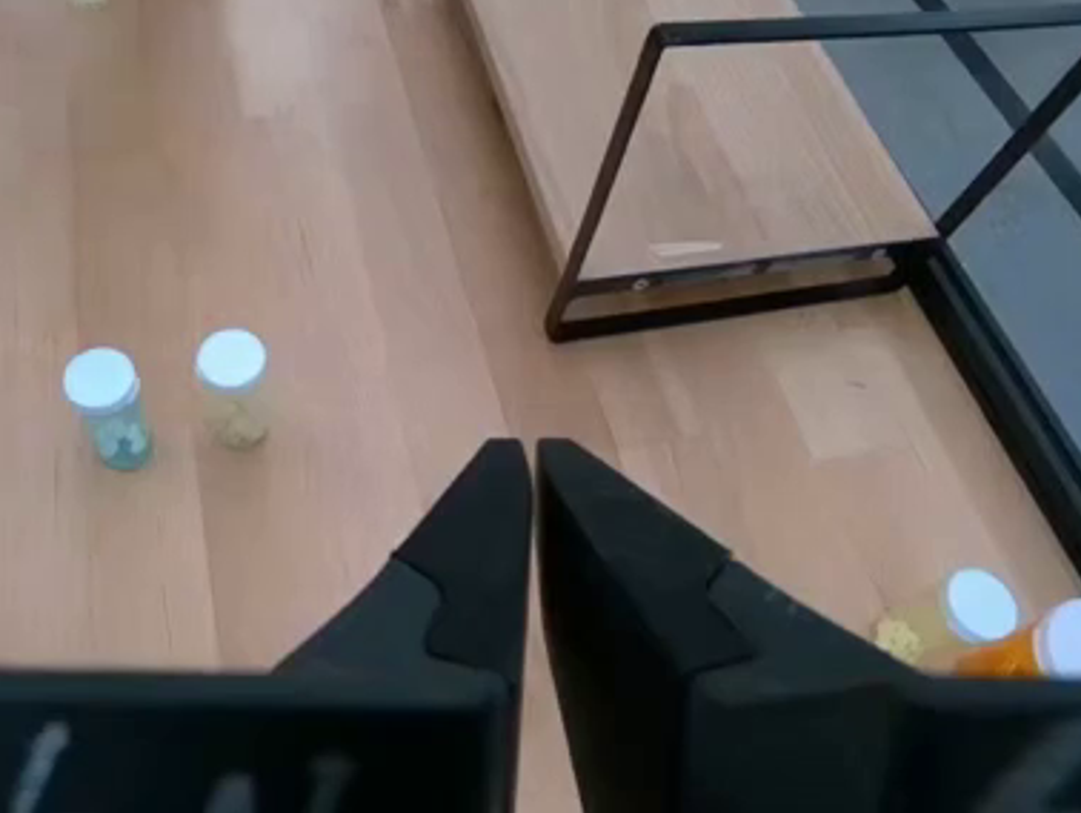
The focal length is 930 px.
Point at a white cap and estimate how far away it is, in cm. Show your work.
Location: (98, 373)
Opposite edges: (64, 380), (135, 380)
Size in the image = 135 - 64 = 71 px
Actual size ~ 2.7 cm
Depth = focal length * actual size / size in the image = 930 * 2.7 / 71 = 35.4 cm
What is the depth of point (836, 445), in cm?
44.4
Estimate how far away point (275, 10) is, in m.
0.57
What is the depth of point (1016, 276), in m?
1.62
